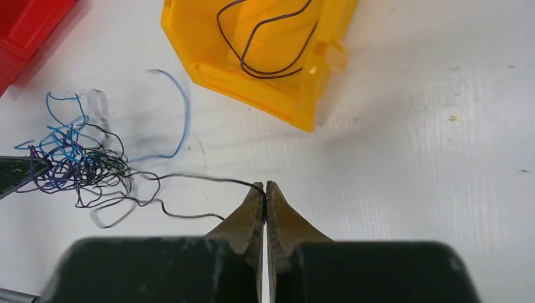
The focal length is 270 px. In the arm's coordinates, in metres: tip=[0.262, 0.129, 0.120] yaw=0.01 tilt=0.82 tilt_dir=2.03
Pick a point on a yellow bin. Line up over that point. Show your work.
Yellow bin: pixel (258, 47)
Going straight down, the gripper lands at: (312, 152)
Offset right in the image ≈ -0.051 m
Offset up in the image ≈ 0.093 m
Image right, in the arm's axes = (cos(yaw), sin(yaw)) = (cos(0.01), sin(0.01)) = (1.000, 0.010)
Image up, in the arm's axes = (-sin(yaw), cos(yaw)) = (-0.010, 1.000)
Move = offset right · image right + offset up · image up = -0.051 · (1.000, 0.010) + 0.093 · (-0.010, 1.000) = (-0.052, 0.092) m
Target = tip + move = (0.262, 0.129) + (-0.052, 0.092) = (0.210, 0.221) m
Distance to move = √((-0.052)² + 0.092²) = 0.106 m
Already lined up (within 0.02 m)? 0.106 ≥ 0.02, so no
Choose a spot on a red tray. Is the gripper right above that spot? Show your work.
Red tray: pixel (30, 17)
Going straight down, the gripper lands at: (312, 152)
Offset right in the image ≈ -0.326 m
Offset up in the image ≈ 0.142 m
Image right, in the arm's axes = (cos(yaw), sin(yaw)) = (cos(0.01), sin(0.01)) = (1.000, 0.010)
Image up, in the arm's axes = (-sin(yaw), cos(yaw)) = (-0.010, 1.000)
Move = offset right · image right + offset up · image up = -0.326 · (1.000, 0.010) + 0.142 · (-0.010, 1.000) = (-0.327, 0.139) m
Target = tip + move = (0.262, 0.129) + (-0.327, 0.139) = (-0.065, 0.268) m
Distance to move = √((-0.327)² + 0.139²) = 0.355 m
Lined up (within 0.02 m)? 0.355 ≥ 0.02, so no
